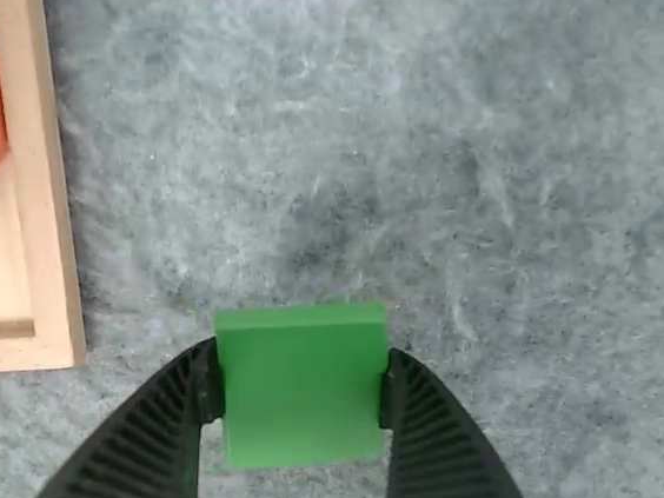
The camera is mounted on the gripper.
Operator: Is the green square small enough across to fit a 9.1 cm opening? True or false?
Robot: true
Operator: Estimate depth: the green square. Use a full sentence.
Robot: The estimated depth of the green square from the camera is 12 cm.
